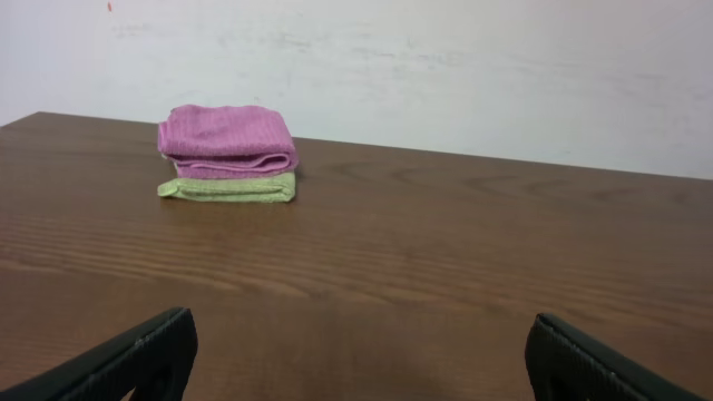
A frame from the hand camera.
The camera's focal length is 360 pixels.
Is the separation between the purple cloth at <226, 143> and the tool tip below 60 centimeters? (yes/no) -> Yes
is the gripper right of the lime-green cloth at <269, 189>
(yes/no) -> Yes
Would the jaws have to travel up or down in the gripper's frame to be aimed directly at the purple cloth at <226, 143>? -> Down
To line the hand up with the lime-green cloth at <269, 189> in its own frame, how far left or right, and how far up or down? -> Left 10.9 centimeters and down 10.8 centimeters
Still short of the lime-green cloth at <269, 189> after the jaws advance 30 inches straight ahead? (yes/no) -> No
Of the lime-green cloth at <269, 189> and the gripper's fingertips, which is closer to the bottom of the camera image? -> The gripper's fingertips
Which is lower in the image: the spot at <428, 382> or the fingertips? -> The spot at <428, 382>
